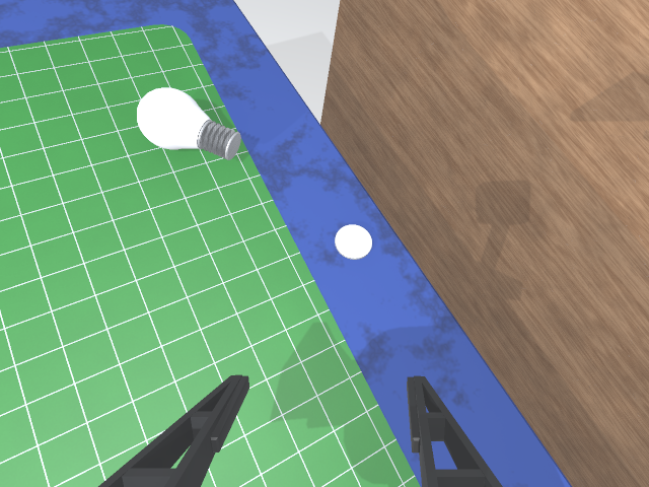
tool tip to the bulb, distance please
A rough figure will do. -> Around 6 in, I'd say.
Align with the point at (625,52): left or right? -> For the point at (625,52), it's right.
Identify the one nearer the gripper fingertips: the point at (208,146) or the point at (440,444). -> Should be the point at (440,444).
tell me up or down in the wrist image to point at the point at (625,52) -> Up, as the camera sees it.
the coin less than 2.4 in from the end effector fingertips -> No.
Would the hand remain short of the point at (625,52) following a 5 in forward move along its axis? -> Yes.
